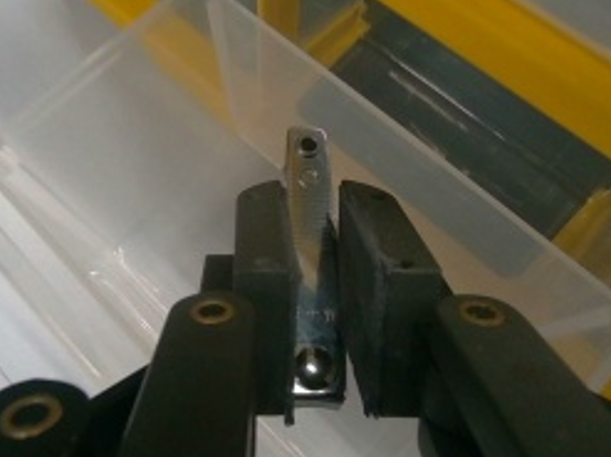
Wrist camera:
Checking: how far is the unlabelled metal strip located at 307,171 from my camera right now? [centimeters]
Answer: Around 9.5 centimeters.
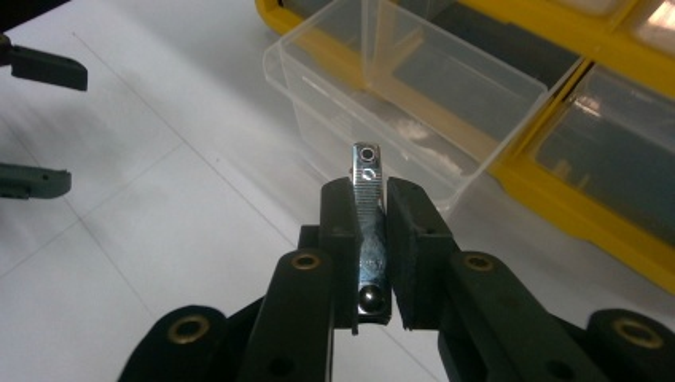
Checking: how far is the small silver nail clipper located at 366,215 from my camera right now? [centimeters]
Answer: Around 9.3 centimeters.
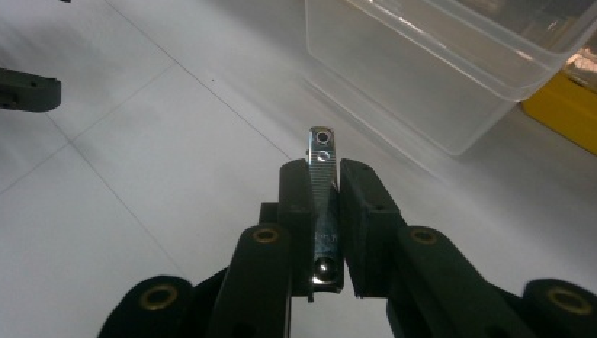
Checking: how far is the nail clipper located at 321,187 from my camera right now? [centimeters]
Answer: Around 9.2 centimeters.
